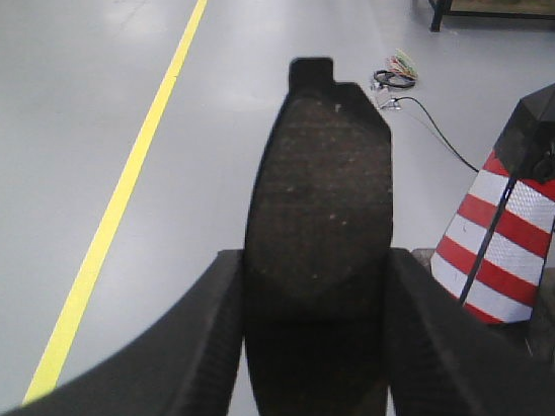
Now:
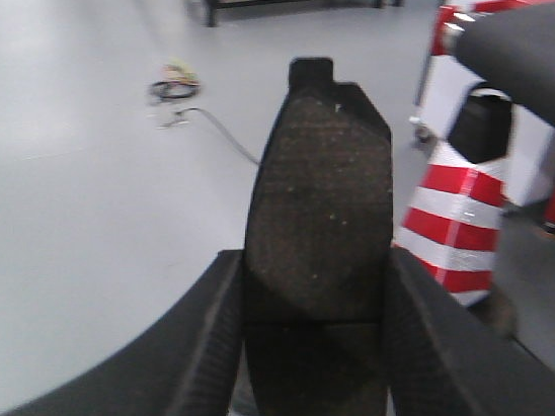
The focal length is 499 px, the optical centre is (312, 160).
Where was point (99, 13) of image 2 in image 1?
[339, 6]
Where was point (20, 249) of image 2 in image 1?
hidden
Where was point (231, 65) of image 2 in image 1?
[447, 67]
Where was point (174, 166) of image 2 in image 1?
hidden
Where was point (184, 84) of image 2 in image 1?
[404, 76]
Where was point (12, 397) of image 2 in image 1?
hidden
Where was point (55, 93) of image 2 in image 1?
hidden
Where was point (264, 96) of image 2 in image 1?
[475, 100]
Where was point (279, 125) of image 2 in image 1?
on the gripper
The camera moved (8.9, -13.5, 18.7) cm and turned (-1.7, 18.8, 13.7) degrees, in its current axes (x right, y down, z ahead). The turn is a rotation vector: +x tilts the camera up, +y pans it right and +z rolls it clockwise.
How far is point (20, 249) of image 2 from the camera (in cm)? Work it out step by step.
Same point in image 1: hidden, so can't triangulate
Depth ≈ 139.0 cm
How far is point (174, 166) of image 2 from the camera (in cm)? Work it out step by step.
Same point in image 1: hidden, so can't triangulate
Depth ≈ 172.7 cm
